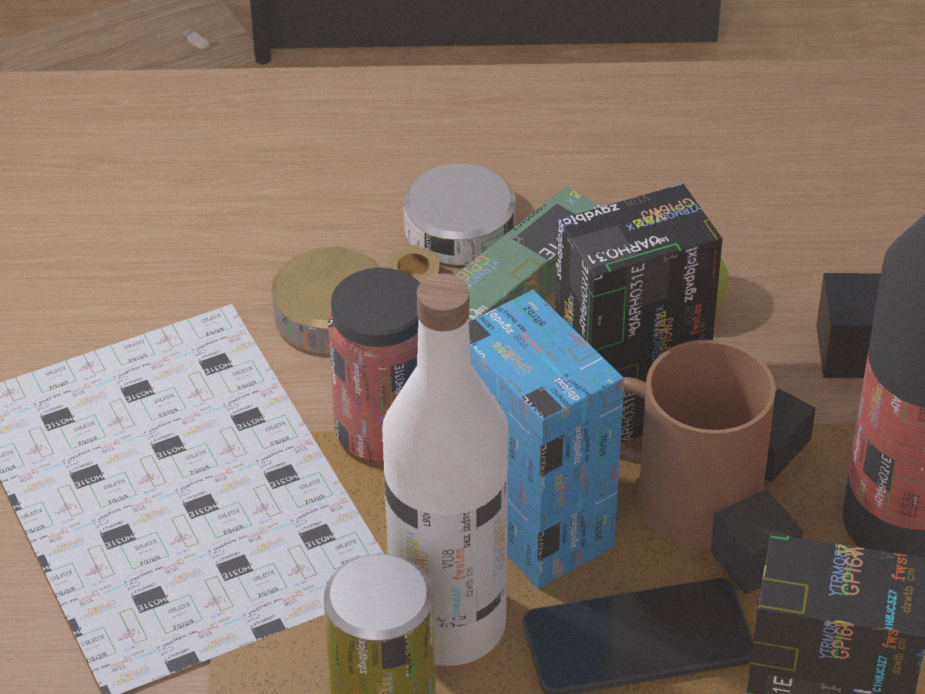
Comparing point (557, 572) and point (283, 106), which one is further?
point (283, 106)

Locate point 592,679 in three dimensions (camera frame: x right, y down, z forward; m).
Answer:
(0.083, 0.213, 1.552)

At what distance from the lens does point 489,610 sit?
1548mm

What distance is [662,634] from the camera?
5.176 feet

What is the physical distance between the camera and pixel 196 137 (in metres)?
1.942

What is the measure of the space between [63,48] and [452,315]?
1.871 meters

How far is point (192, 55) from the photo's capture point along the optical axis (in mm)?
3126

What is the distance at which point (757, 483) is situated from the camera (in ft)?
5.306

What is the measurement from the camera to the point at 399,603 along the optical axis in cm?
145.2

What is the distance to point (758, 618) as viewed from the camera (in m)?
1.397

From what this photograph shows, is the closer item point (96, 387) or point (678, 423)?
point (678, 423)

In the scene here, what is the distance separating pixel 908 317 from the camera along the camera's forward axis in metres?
1.474

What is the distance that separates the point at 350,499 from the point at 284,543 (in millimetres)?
58

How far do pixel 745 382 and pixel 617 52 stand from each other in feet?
5.152

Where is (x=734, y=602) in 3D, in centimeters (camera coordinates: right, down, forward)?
(17.9, 16.8, 159.5)

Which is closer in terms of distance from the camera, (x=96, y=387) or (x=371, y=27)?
(x=96, y=387)

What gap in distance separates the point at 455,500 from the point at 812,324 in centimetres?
44.0
